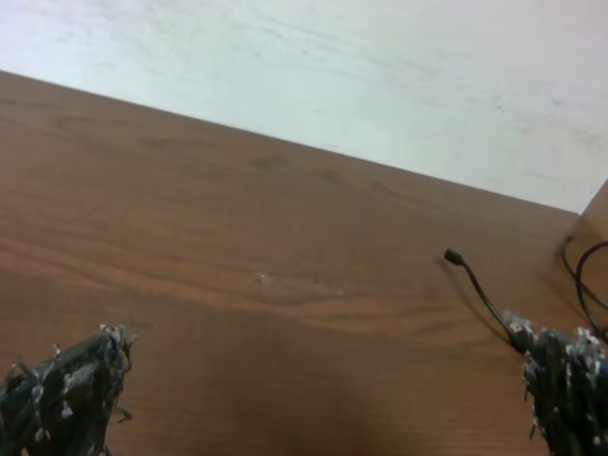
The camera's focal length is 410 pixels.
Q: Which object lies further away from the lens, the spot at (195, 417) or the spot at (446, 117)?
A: That would be the spot at (446, 117).
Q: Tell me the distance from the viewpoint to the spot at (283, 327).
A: Close to 32.5 centimetres.
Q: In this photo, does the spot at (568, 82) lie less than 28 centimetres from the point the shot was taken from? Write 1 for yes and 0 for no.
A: 0
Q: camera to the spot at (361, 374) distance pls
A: Roughly 30.7 centimetres.
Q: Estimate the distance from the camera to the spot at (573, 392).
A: Estimated at 7.8 centimetres.
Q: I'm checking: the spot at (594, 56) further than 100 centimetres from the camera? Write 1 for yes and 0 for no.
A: 0
